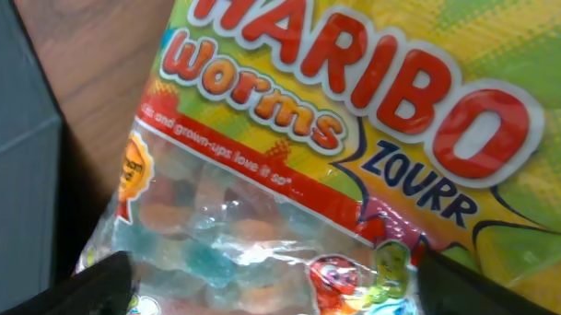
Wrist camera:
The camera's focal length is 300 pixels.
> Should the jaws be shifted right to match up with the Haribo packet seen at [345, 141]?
Yes.
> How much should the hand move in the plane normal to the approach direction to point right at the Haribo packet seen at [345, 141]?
22 millimetres to the right, then 41 millimetres up.
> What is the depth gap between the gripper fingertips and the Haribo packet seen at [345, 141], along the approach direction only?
11 millimetres.
